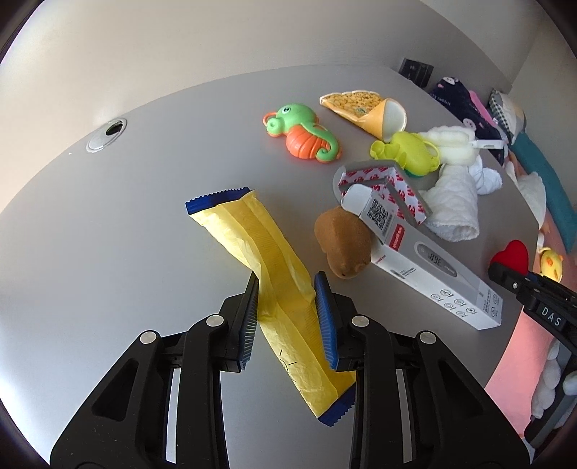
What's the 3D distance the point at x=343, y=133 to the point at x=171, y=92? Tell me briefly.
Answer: Close to 24.4 centimeters.
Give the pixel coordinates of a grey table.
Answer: x=126, y=224
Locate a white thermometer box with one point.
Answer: x=433, y=274
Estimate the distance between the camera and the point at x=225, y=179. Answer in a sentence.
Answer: I'd say 17.4 centimeters.
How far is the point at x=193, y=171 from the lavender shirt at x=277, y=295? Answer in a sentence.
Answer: I don't see a lavender shirt.
